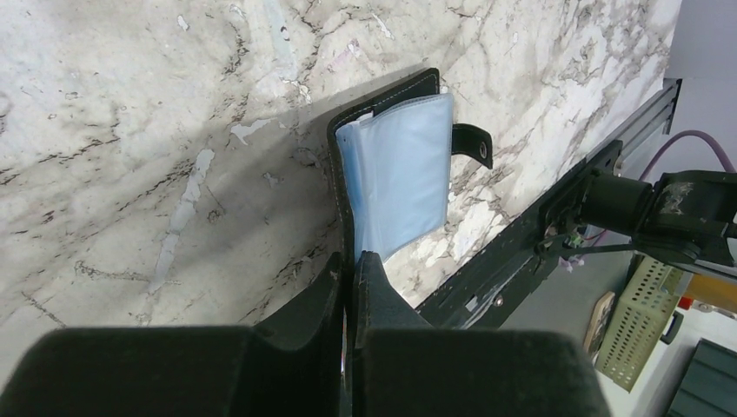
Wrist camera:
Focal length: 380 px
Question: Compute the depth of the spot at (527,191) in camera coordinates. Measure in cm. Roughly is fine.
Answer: 36

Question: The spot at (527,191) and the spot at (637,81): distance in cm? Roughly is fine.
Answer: 27

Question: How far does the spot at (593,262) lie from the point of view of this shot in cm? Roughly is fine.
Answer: 59

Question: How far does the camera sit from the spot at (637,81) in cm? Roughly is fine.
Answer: 47

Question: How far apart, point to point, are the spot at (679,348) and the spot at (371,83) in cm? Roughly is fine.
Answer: 278

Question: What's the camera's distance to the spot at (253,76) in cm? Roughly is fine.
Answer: 15

